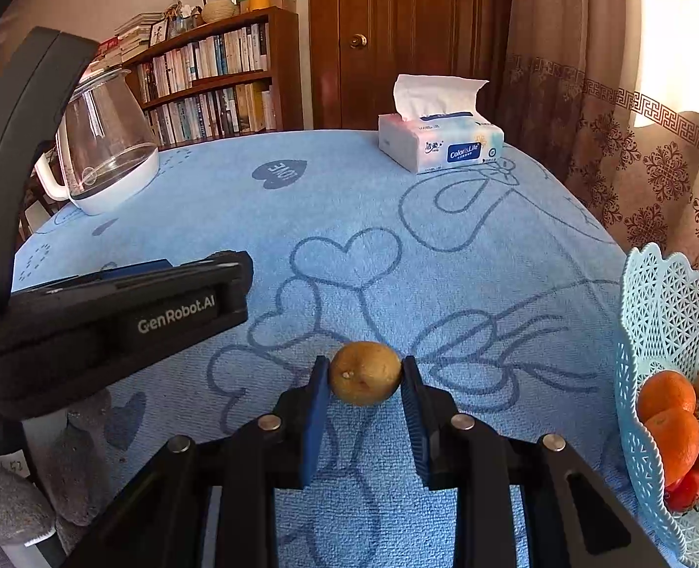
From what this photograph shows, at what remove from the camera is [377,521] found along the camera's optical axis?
0.305 ft

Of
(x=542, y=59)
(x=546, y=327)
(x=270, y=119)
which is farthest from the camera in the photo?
(x=270, y=119)

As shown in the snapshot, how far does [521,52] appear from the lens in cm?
63.5

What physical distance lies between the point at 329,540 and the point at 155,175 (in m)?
0.456

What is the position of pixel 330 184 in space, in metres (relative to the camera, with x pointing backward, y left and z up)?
(-0.281, 0.019, 0.096)

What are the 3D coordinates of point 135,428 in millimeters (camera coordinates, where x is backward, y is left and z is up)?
(-119, 116, -76)

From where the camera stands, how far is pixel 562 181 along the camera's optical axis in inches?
29.83

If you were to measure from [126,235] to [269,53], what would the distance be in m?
1.031

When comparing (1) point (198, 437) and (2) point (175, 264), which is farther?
(2) point (175, 264)

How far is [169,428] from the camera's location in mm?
121

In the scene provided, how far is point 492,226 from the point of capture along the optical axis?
0.740 feet

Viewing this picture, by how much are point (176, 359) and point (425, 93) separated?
341 mm

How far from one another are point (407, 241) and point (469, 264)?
0.047 m

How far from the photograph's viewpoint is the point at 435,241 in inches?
8.38

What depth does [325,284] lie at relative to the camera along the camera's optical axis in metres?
0.186

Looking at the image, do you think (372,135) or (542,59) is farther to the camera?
(542,59)

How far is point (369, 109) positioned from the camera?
1143 millimetres
